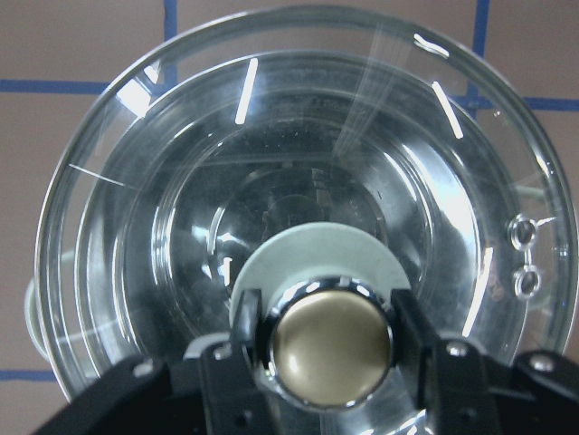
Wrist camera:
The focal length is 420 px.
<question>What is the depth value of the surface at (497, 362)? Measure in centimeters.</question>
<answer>I'd say 10.6 cm.</answer>
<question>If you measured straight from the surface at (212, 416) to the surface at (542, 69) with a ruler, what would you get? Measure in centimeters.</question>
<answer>Somewhere around 36.6 cm.</answer>
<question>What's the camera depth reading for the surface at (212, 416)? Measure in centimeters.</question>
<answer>The surface at (212, 416) sits about 8.3 cm away.</answer>
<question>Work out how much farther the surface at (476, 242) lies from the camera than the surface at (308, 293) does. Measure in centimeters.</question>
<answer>Around 8.4 cm deeper.</answer>
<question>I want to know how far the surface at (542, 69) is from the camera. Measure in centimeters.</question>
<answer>Depth: 33.6 cm.</answer>
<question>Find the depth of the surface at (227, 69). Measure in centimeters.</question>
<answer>Depth: 19.6 cm.</answer>
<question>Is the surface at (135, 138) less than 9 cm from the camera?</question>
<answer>no</answer>
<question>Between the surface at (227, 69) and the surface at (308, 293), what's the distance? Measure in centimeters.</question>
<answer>Approximately 11.4 cm.</answer>
